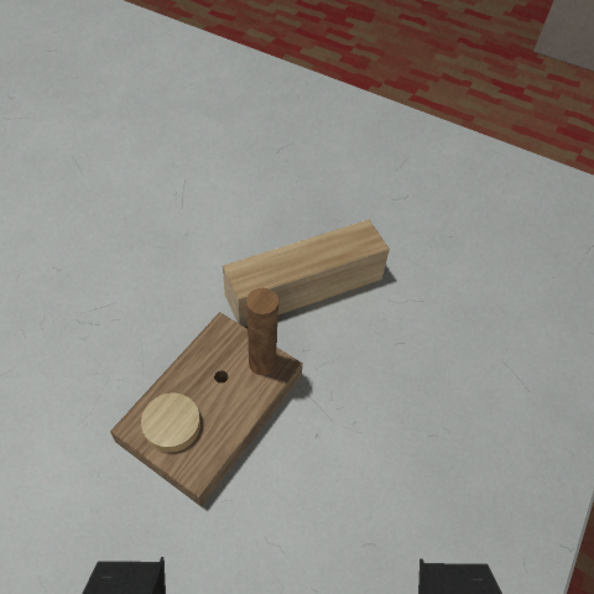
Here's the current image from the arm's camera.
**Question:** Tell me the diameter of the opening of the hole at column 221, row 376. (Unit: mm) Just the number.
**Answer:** 7

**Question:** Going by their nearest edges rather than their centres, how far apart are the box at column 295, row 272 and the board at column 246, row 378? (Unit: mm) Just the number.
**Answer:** 5

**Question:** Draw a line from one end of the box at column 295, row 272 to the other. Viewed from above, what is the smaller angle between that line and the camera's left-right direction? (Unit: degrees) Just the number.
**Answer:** 24

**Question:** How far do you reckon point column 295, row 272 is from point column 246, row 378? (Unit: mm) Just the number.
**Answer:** 66

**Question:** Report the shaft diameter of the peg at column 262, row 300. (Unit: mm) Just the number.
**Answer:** 15

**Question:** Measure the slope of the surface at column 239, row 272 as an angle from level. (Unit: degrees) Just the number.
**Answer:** 0

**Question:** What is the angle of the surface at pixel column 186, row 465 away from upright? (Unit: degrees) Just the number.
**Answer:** 90

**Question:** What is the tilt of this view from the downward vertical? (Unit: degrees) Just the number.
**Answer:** 35

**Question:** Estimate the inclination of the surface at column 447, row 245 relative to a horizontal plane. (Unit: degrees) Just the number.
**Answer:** 0

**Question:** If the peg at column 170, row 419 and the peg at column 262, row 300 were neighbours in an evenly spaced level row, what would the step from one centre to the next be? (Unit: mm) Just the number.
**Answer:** 57

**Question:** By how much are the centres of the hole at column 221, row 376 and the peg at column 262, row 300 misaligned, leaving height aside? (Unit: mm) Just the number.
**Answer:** 23

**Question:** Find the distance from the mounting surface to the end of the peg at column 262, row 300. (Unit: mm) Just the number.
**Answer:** 59

